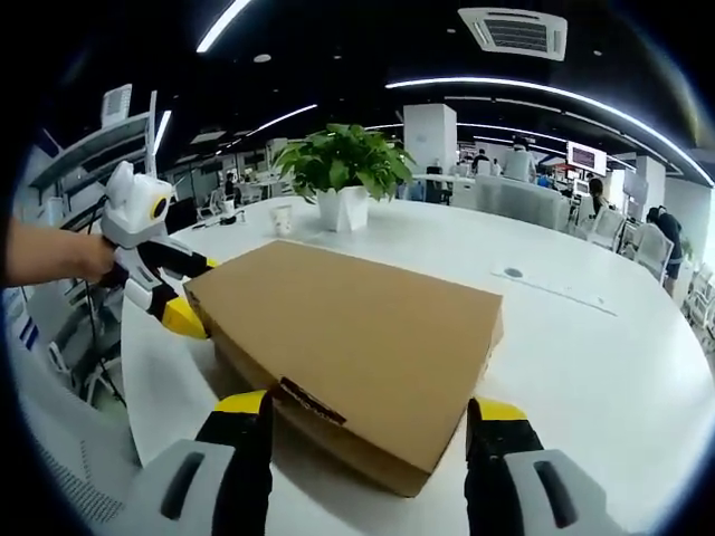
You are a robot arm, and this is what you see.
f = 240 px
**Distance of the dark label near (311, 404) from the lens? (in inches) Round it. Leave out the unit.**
3

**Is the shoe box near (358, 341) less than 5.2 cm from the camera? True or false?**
false

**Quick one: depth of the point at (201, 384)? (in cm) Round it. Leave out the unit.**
20

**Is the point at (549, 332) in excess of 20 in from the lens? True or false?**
false

